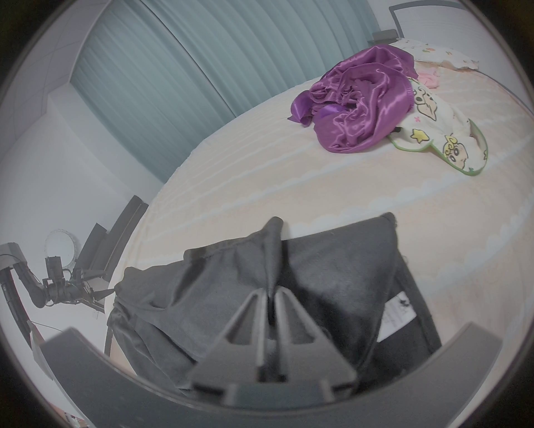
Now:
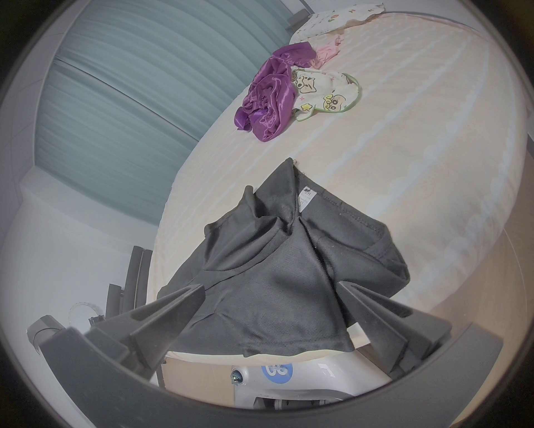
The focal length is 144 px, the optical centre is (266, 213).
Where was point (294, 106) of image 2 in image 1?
[402, 124]
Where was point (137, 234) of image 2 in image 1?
[142, 184]
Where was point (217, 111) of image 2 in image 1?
[268, 95]
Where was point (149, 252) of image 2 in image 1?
[145, 208]
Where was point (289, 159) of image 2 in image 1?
[390, 216]
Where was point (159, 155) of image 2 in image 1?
[192, 117]
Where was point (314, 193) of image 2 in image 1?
[412, 314]
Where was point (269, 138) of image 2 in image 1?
[341, 150]
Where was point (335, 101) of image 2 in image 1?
[457, 151]
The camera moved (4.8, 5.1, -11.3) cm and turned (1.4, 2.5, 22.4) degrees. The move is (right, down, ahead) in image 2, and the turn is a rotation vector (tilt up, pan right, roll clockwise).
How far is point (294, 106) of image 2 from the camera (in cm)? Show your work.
In image 1: (402, 124)
Lens distortion: too large to triangulate
Depth by eye ≈ 23.1 cm
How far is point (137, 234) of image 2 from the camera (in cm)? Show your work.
In image 1: (142, 184)
Lens distortion: too large to triangulate
Depth by eye ≈ 173.5 cm
